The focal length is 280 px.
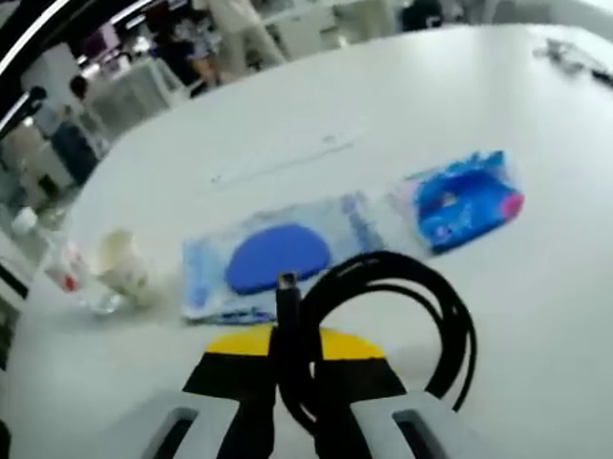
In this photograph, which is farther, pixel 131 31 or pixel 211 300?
pixel 131 31

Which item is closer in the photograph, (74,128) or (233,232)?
(233,232)

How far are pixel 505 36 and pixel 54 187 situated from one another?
211.40 inches

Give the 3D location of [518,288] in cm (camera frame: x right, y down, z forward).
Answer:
(19.1, 5.8, 19.9)

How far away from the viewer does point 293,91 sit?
0.612m

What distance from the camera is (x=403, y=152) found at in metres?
0.359

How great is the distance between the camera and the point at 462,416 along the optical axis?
0.152 m

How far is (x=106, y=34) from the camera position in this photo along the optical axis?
192.6cm

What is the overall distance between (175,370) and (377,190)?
0.298 metres

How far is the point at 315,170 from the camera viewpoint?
385mm

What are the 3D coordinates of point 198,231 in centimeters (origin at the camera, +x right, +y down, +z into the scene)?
(-14.6, 0.4, 36.7)

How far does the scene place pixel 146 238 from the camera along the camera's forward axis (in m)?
0.391

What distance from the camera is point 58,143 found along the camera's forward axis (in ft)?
7.291

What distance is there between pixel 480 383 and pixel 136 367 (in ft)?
1.073

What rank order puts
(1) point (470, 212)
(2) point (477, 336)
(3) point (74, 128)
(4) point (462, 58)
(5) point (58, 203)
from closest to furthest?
(2) point (477, 336), (1) point (470, 212), (4) point (462, 58), (3) point (74, 128), (5) point (58, 203)

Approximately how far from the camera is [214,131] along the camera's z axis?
1.918ft

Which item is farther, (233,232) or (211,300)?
(233,232)

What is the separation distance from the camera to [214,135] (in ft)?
1.862

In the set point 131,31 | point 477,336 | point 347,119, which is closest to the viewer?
point 477,336

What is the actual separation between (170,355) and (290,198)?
23.7 centimetres

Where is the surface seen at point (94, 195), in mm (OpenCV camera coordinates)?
(-549, -76, 583)

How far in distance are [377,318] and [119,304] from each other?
320 millimetres

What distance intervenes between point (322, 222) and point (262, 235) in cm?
6.8
